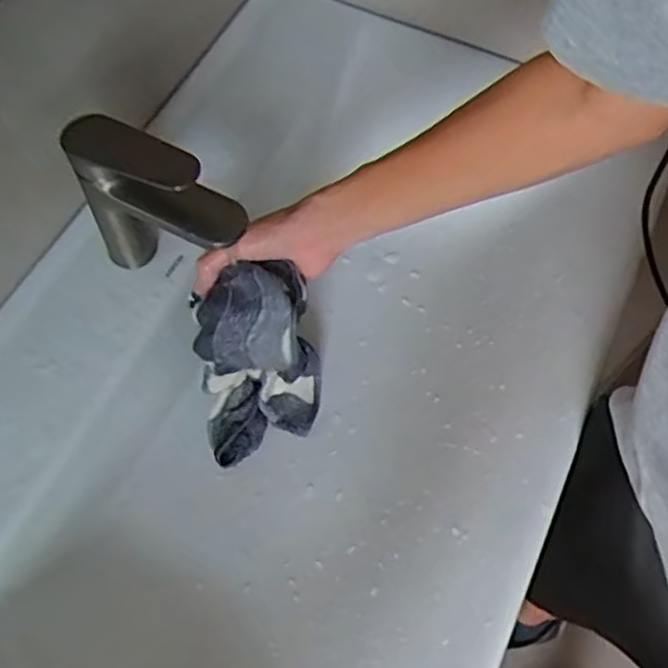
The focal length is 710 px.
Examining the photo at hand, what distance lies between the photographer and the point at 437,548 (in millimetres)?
580

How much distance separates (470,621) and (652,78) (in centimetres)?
39.4

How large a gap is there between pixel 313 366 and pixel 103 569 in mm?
276

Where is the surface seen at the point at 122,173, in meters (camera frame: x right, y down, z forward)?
(-0.158, -0.120, 0.526)

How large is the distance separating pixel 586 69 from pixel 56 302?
46.9 centimetres

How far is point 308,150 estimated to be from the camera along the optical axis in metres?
0.765

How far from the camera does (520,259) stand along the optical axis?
0.733 metres

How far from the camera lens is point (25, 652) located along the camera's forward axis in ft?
1.789

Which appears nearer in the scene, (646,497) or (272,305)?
(646,497)

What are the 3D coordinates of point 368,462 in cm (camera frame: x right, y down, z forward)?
(3.3, 12.5, 68.7)

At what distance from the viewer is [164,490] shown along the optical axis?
688 millimetres

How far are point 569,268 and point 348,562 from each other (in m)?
0.352

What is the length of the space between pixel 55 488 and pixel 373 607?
28.4cm

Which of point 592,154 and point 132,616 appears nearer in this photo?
point 592,154

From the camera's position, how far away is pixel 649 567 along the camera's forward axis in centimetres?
52.8

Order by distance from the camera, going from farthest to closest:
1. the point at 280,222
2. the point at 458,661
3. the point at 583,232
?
the point at 583,232
the point at 280,222
the point at 458,661

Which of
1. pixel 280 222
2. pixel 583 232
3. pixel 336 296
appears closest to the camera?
pixel 280 222

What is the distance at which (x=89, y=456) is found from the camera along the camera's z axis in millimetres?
614

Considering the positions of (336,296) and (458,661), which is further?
(336,296)

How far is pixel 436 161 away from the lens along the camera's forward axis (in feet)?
1.720

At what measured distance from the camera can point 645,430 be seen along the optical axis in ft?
1.481

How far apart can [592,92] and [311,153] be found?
1.251 feet

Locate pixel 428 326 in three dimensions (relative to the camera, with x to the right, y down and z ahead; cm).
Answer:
(10.1, -0.8, 75.3)
